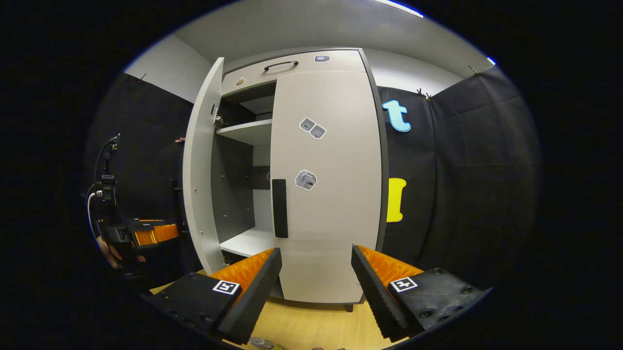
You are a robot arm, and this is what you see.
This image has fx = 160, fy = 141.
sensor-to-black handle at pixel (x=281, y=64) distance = 37.7 centimeters
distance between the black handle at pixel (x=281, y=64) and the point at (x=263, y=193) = 62.8 centimeters
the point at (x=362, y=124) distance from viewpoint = 32.3 centimeters
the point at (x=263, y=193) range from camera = 72.4 centimeters
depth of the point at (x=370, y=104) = 32.1 centimeters
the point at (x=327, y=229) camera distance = 33.1 centimeters
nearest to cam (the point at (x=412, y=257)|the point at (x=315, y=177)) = the point at (x=315, y=177)
